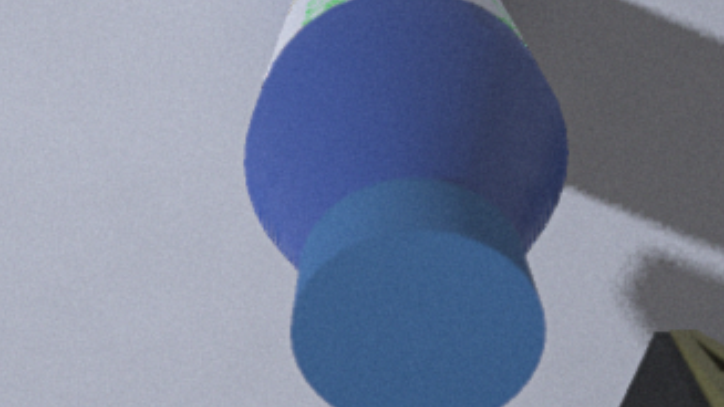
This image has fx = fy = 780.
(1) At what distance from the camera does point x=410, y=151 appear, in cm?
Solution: 10.4cm
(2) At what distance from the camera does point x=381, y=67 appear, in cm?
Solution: 11.4cm
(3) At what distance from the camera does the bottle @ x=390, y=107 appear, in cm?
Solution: 10.9cm
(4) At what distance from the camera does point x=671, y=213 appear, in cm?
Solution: 25.8cm
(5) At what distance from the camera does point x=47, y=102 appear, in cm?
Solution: 24.1cm
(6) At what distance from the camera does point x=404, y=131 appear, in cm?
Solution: 10.7cm
